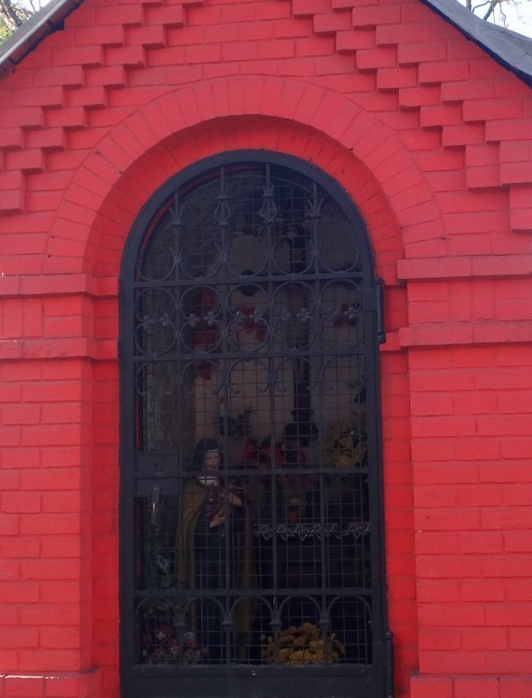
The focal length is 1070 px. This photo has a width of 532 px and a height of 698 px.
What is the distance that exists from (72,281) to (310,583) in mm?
1840

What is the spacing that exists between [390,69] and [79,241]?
1.69m

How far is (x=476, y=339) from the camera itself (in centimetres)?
470

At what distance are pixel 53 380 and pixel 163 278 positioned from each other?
722 millimetres

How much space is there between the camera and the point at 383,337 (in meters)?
4.98

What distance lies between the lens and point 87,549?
5.06 meters

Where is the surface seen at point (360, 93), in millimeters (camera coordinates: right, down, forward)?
(449, -1213, 5010)

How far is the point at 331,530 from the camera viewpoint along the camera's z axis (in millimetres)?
5161

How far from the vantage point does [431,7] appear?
485 centimetres

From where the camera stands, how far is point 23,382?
5.10m

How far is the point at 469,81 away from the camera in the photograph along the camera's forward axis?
15.8 feet

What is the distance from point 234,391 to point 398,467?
1121 millimetres

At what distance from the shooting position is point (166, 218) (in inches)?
209

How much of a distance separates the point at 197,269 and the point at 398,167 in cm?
116

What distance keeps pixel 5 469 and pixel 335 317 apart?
1.70 meters

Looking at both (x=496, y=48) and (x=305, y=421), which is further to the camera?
(x=305, y=421)

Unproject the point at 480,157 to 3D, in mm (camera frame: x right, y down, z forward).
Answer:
(978, -869, 4789)

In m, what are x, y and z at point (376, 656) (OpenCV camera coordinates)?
(0.50, 1.39, 4.90)

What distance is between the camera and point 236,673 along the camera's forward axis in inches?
198
